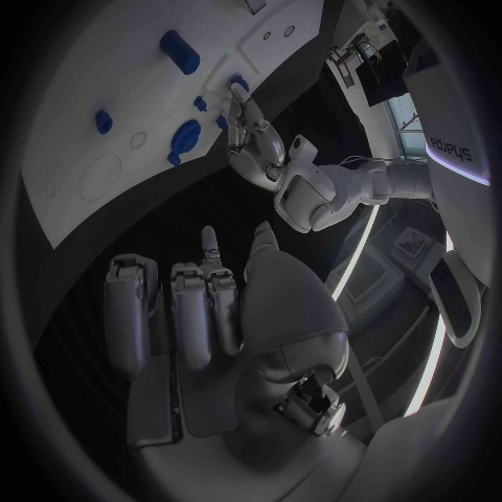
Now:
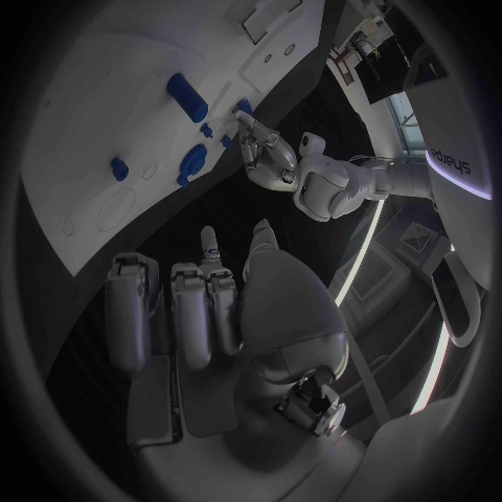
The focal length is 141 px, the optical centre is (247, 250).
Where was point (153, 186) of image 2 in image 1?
[141, 158]
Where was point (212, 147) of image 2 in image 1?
[207, 127]
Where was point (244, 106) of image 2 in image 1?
[240, 80]
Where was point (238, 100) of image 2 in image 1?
[235, 76]
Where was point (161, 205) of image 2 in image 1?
[151, 184]
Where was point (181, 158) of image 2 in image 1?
[173, 132]
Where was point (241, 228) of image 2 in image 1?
[235, 221]
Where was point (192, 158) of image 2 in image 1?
[185, 133]
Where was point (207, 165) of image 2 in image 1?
[201, 147]
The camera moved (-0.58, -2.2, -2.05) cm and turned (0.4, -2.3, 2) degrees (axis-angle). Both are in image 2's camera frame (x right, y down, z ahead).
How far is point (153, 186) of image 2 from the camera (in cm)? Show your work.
Match in image 1: (141, 158)
Lens distortion: too large to triangulate
Depth by eye ≈ 18.7 cm
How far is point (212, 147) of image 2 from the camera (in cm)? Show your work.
Match in image 1: (207, 127)
Lens distortion: too large to triangulate
Depth by eye ≈ 27.6 cm
